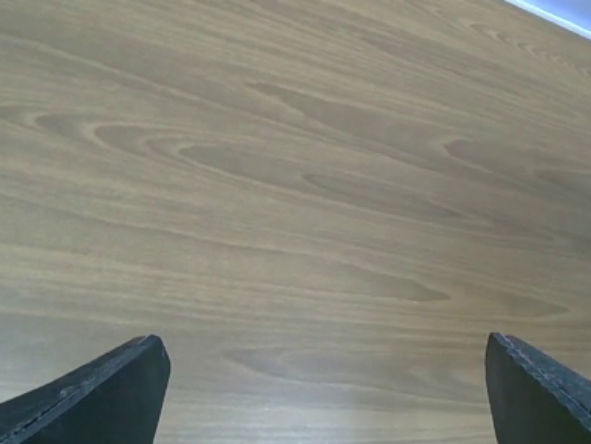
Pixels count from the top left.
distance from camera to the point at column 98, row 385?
0.112 m.

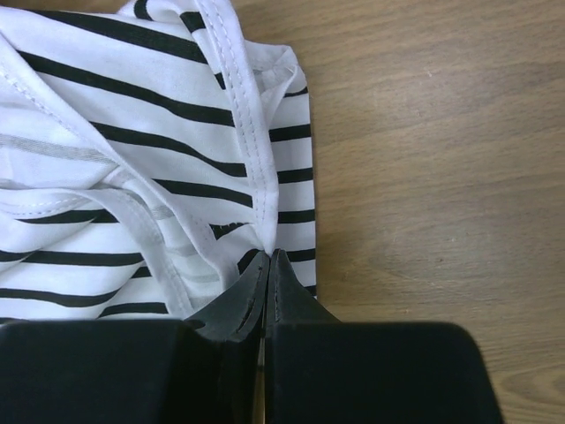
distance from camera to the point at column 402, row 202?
0.152 m.

